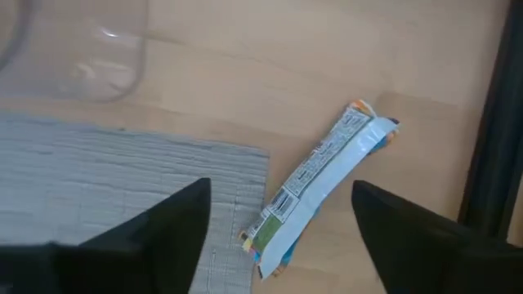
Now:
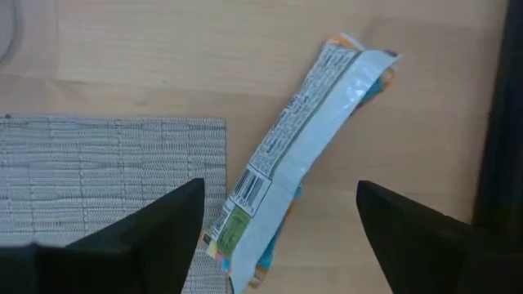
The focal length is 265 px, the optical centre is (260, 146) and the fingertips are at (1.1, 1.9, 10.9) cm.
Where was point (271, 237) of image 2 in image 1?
[294, 241]
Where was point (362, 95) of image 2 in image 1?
[371, 148]
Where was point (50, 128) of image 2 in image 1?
[148, 141]
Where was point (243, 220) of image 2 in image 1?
[275, 225]
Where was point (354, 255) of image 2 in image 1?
[354, 267]
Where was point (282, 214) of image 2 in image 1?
[303, 225]
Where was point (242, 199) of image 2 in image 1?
[276, 210]
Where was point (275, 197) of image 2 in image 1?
[301, 212]
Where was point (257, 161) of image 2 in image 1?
[291, 184]
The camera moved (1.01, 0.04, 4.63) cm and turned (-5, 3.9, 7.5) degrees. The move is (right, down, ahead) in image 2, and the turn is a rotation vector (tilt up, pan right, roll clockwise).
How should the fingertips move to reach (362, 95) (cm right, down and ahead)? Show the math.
In image 1: (371, 148)
Lens distortion: small
Without the rotation = (371, 148) rotated by (5, -3.9, -7.5) degrees = (349, 112)
Disparity in y = 112 - 95 = 17 px
Pixels from centre = 112 - 146 = -34 px
Depth = (focal length * move down - pixels from centre * move ahead) / disparity = (265 * 0.04 - (-34) * 4.63) / 17 = (10.6 - (-157.42)) / 17 = 168.02 / 17 = 9.9 cm
Right of the camera = (x - centre x) * depth / focal length = (362 - 260) * 9.9 / 265 = 3.8 cm
Down from the camera = (y - centre y) * depth / focal length = (95 - 146) * 9.9 / 265 = -1.9 cm
Offset = (right, down, depth) - fingertips = (3.8, -1.9, 9.9) - (1.1, 1.9, 10.9) = (2.7, -3.8, -1.0) cm
Is that point where the fingertips would close? no
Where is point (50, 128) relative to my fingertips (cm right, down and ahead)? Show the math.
In image 1: (148, 141)
Lens distortion: small
Without the rotation = (148, 141) rotated by (5, -3.9, -7.5) degrees = (125, 134)
Disparity in x = 125 - 50 = 75 px
Pixels from centre = 125 - 260 = -135 px
Depth = (focal length * move right - pixels from centre * move ahead) / disparity = (265 * 1.01 - (-135) * 4.63) / 75 = (267.65 - (-625.05)) / 75 = 892.7 / 75 = 11.9 cm
Right of the camera = (x - centre x) * depth / focal length = (50 - 260) * 11.9 / 265 = -9.4 cm
Down from the camera = (y - centre y) * depth / focal length = (128 - 146) * 11.9 / 265 = -0.8 cm
Offset = (right, down, depth) - fingertips = (-9.4, -0.8, 11.9) - (1.1, 1.9, 10.9) = (-10.5, -2.7, 1.0) cm
Is that point where the fingertips would close? no
